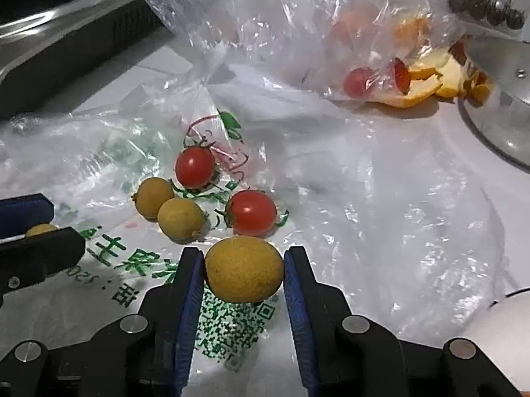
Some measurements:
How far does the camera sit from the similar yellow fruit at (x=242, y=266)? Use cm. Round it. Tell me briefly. Roughly 11 cm.
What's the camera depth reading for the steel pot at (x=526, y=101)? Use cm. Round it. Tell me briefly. Around 21 cm.
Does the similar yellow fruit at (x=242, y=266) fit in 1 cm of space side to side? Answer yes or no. No
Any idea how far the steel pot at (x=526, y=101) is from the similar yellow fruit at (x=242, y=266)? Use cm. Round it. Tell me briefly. 26 cm or so.
